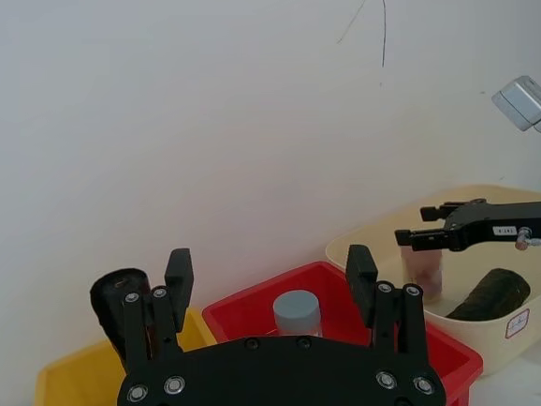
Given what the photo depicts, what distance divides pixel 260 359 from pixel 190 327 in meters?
0.346

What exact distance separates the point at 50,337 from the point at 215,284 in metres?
0.201

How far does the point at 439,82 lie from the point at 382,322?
0.571 m

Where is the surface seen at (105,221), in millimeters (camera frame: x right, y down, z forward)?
(-185, 21, 404)

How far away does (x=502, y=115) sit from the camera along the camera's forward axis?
702 mm

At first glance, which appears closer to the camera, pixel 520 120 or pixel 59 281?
pixel 520 120

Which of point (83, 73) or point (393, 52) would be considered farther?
point (393, 52)

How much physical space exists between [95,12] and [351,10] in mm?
318

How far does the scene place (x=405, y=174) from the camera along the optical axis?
2.014 feet

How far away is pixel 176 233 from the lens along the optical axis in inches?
17.59

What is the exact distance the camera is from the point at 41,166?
0.361 m

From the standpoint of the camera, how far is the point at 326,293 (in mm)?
504

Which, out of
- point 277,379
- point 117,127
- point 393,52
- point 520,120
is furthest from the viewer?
point 393,52

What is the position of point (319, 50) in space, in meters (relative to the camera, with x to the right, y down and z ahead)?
(0.064, -0.199, 0.485)

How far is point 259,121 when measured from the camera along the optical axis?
46.8 centimetres

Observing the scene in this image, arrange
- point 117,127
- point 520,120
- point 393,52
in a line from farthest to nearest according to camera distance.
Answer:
point 393,52
point 117,127
point 520,120

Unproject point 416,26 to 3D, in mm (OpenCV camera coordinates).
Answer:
(216, -261, 556)

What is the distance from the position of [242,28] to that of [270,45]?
0.039m

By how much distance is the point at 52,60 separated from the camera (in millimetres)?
349

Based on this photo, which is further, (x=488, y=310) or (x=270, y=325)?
(x=270, y=325)

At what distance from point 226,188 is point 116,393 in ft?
0.903

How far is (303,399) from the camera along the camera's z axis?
101mm

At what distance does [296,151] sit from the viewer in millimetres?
504
